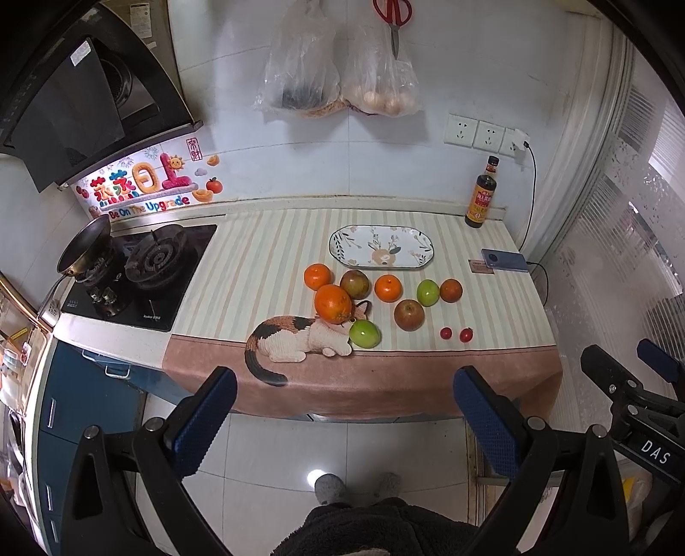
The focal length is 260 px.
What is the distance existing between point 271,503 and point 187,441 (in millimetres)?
1258

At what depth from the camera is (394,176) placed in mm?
718

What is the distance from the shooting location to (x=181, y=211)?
0.799m

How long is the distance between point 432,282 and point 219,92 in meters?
0.731

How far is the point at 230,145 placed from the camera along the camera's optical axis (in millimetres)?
626

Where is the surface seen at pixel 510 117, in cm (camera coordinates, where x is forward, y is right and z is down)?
(49.7, 45.9, -47.9)

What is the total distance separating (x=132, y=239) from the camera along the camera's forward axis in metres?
0.781

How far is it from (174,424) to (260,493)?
1265 mm

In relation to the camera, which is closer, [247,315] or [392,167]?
[247,315]

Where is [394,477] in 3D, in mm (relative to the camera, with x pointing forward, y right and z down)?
(934, 221, 830)

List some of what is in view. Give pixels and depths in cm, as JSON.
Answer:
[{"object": "oval plate", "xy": [381, 253], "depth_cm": 68.1}, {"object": "sauce bottle", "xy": [481, 197], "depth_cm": 67.0}, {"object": "green apple", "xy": [364, 333], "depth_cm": 50.6}, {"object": "striped counter mat", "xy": [265, 265], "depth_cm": 67.3}]

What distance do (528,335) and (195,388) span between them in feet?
2.731

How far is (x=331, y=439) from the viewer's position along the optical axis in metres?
1.067

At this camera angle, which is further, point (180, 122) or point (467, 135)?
point (467, 135)

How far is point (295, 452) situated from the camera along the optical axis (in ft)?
3.375

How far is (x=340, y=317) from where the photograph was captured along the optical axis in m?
0.533

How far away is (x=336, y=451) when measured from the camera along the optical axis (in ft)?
3.391

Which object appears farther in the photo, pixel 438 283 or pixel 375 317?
pixel 438 283
